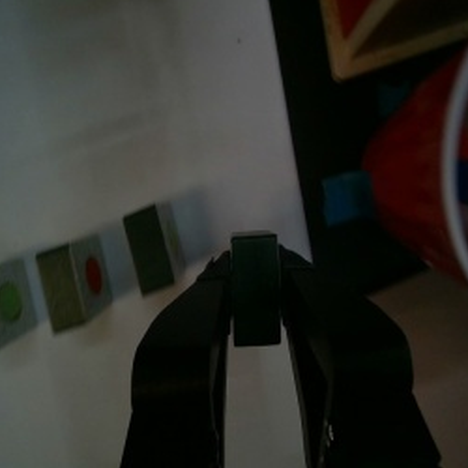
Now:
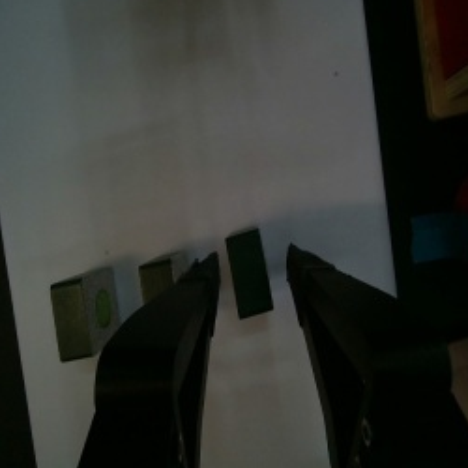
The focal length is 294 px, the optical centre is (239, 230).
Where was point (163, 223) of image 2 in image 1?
[72, 210]
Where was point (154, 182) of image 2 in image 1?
[59, 168]
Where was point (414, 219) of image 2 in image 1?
[325, 182]
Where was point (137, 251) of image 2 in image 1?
[46, 242]
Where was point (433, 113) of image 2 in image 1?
[336, 75]
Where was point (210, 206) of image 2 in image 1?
[119, 188]
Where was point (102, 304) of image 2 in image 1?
[4, 300]
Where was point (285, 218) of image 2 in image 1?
[196, 192]
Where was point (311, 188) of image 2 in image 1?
[221, 159]
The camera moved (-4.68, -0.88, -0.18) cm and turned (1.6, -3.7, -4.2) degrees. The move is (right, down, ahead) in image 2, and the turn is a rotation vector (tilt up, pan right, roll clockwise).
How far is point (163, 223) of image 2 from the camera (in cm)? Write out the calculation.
Match in image 1: (72, 210)
Lens distortion: small
With the camera's turn undone = (72, 210) rotated by (-1.6, 3.7, 4.2) degrees = (98, 208)
Parallax in x = 98 - 163 = -65 px
Pixels from centre = 98 - 239 = -141 px
Depth = (focal length * move right - pixels from centre * move ahead) / parallax = (294 * (-4.68) - (-141) * (-0.18)) / (-65) = (-1375.92 - 25.38) / (-65) = -1401.3 / (-65) = 21.6 cm
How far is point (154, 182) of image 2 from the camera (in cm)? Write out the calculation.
Match in image 1: (59, 168)
Lens distortion: small, but non-square pixels can throw off triangulation
Estimated depth ≈ 20.8 cm
